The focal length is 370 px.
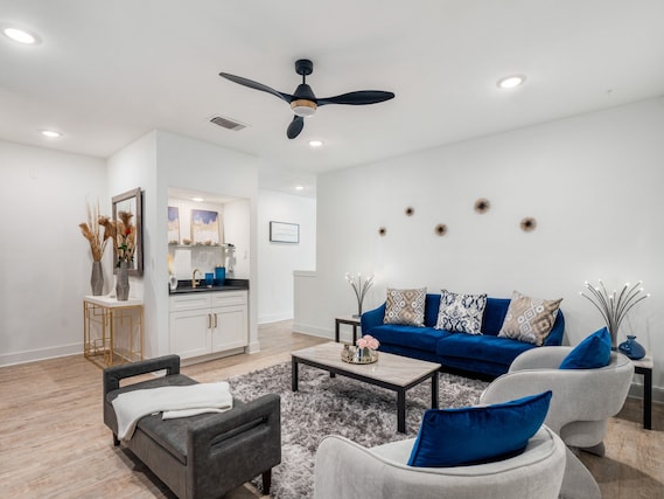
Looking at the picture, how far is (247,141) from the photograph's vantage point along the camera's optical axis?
4.47m

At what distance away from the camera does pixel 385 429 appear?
8.81 feet

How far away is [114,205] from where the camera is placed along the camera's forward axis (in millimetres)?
4889

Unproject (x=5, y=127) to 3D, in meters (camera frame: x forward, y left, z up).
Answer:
(3.98, 3.59, 1.33)

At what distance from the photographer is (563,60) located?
2.69 meters

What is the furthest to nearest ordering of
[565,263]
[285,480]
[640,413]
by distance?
[565,263] → [640,413] → [285,480]

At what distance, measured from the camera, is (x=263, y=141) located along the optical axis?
447 cm

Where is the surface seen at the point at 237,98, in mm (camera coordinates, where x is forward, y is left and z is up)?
(3260, 845, 1346)

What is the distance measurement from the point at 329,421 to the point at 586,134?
3.63 meters

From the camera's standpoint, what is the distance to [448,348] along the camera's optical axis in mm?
3784

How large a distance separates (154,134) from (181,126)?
1.17 feet

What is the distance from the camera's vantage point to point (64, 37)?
2.36 meters

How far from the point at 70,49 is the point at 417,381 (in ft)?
11.1

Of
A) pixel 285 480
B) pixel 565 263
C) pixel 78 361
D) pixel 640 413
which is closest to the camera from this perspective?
pixel 285 480

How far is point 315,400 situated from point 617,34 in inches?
136

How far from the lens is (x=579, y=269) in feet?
12.1

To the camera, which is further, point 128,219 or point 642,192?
point 128,219

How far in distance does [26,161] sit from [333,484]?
5383mm

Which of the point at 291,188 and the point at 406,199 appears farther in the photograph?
the point at 291,188

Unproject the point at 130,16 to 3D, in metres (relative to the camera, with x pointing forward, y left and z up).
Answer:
(2.17, 1.20, 1.38)

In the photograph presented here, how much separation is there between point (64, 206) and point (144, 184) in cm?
148

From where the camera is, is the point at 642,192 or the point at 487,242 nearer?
the point at 642,192

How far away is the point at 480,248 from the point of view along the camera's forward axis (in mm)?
4356
